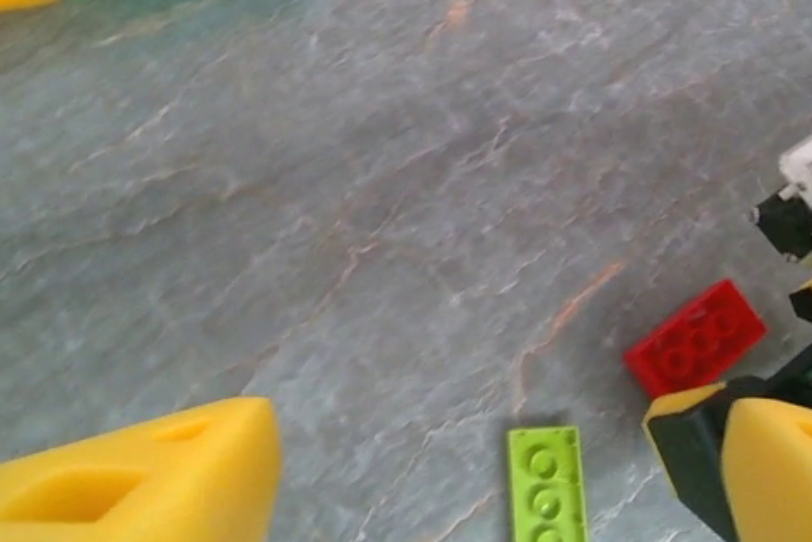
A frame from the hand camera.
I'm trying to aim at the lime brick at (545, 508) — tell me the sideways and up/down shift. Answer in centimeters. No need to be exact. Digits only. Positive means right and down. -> +2, +18
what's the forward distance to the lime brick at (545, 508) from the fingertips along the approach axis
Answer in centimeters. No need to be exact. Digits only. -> 13
